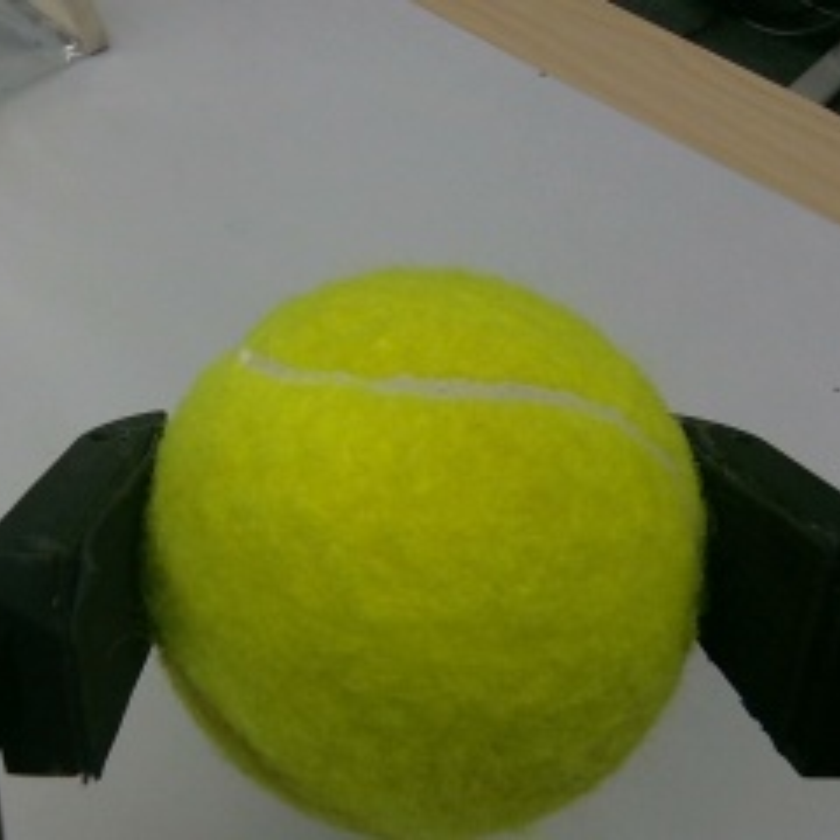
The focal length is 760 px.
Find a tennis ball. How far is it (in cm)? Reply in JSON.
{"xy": [428, 512], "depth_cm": 7.0}
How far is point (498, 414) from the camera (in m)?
0.073
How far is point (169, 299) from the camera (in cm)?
23.8
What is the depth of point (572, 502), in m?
0.071
